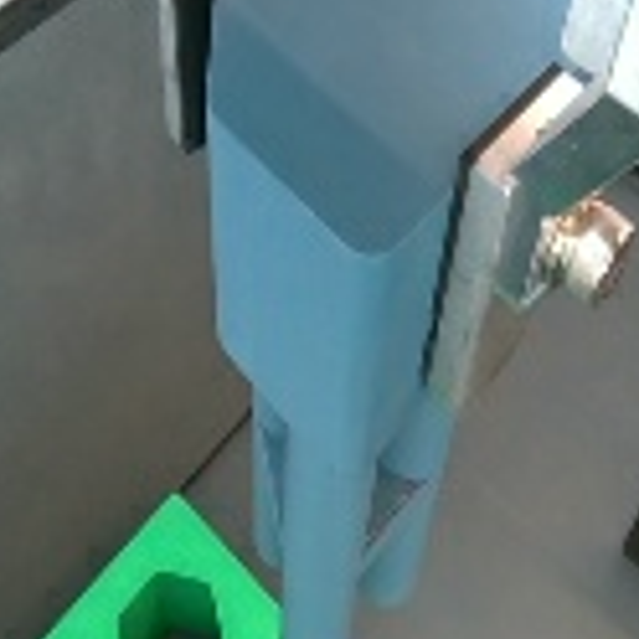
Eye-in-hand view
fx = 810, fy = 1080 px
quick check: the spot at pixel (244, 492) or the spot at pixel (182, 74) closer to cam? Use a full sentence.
Out of the spot at pixel (244, 492) and the spot at pixel (182, 74), closest to the camera is the spot at pixel (182, 74).

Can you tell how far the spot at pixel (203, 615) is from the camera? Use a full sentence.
Measured from the camera, the spot at pixel (203, 615) is 16.5 inches away.

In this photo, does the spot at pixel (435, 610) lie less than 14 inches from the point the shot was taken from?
nope

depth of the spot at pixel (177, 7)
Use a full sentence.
From the viewpoint of this photo, the spot at pixel (177, 7) is 5.6 inches away.

